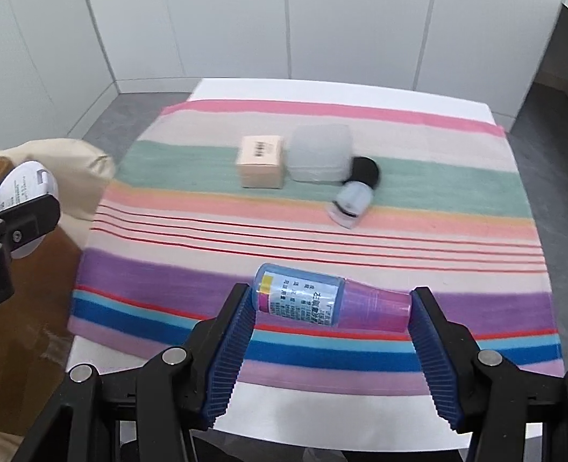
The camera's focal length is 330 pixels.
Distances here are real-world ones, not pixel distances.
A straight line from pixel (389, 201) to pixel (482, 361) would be thirty-five centimetres long.
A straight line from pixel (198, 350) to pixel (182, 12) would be one hundred thirty-four centimetres long.
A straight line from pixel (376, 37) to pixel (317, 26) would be twenty-one centimetres long.
